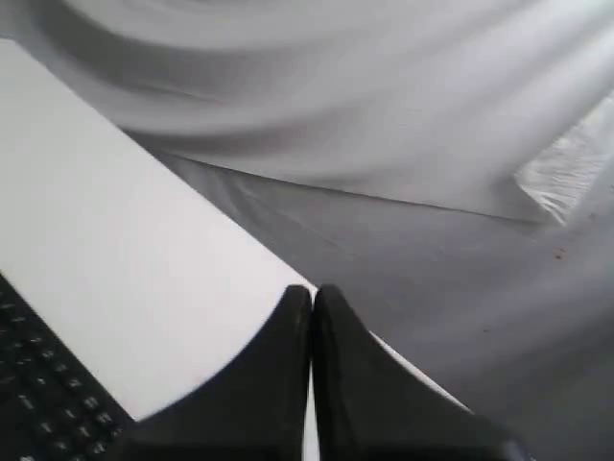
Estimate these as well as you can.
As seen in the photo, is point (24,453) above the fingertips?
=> no
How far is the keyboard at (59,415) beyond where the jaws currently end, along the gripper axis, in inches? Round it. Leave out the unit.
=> 8
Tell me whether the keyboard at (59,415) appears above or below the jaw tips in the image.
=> below
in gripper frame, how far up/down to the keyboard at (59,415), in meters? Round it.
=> down: 0.20
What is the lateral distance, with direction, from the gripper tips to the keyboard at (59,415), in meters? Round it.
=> left: 0.19
